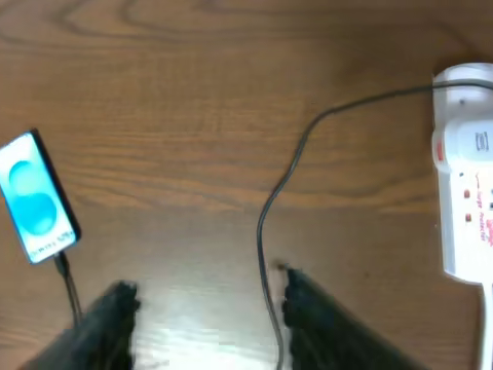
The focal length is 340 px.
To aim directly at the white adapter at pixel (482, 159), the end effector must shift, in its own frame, down.
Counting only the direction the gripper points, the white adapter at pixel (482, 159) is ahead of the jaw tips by 19.0 cm.
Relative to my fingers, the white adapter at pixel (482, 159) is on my right.
